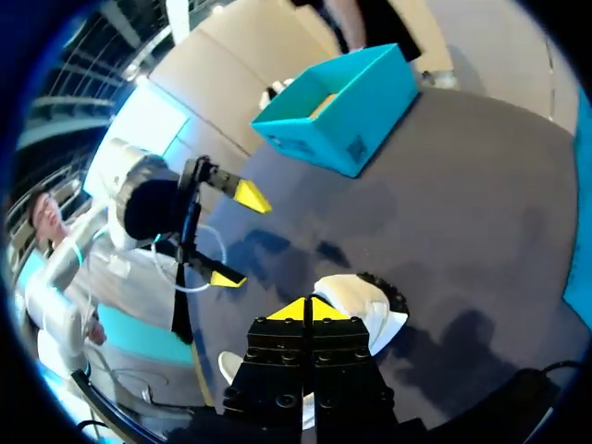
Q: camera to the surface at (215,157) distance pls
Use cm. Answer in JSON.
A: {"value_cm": 168.0}
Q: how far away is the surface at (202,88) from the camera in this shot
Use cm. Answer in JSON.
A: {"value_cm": 123.0}
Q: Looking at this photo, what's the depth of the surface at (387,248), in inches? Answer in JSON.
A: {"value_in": 10.1}
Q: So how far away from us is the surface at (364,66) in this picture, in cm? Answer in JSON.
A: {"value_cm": 36.0}
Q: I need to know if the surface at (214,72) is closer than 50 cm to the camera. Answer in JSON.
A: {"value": false}
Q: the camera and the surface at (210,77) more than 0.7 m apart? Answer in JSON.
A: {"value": true}
